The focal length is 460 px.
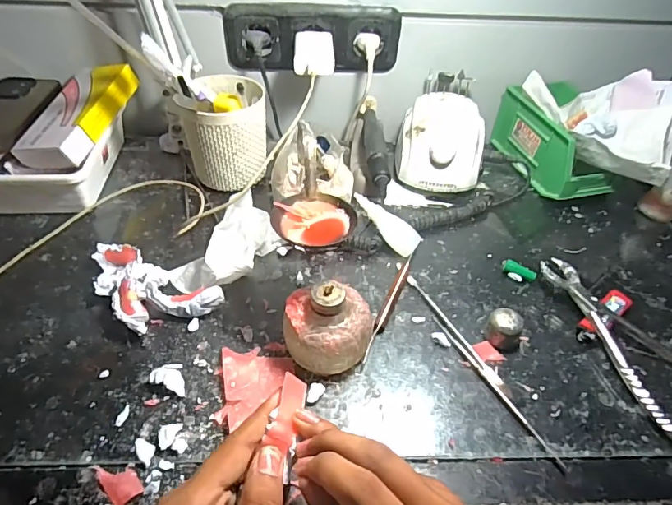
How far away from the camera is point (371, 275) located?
0.48 m

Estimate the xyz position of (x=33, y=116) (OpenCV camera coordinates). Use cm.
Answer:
(-35.2, -15.8, 53.2)

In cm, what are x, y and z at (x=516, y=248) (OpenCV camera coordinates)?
(20.5, -0.4, 52.0)

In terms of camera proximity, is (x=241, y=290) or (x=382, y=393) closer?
(x=382, y=393)

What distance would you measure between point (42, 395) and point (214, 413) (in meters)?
0.14

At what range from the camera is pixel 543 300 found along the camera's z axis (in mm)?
464

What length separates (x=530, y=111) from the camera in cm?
58.5

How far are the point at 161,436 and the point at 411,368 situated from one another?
8.31 inches

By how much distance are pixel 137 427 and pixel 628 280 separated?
0.50m

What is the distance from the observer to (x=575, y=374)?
40.6 centimetres

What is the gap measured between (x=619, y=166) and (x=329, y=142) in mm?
328

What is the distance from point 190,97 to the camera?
475 mm

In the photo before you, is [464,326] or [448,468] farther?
[464,326]

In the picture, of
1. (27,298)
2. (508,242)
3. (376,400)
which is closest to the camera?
(376,400)

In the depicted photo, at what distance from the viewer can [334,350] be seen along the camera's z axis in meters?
0.37

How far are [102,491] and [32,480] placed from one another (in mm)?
52

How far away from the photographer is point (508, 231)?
21.25 inches

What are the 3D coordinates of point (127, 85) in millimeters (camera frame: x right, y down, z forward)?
(-254, -203, 556)

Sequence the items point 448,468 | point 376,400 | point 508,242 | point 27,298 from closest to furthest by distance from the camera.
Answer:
point 448,468
point 376,400
point 27,298
point 508,242

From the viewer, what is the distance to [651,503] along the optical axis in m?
0.33

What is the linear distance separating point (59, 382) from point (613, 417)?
46.0 cm

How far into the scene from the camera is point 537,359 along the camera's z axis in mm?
416
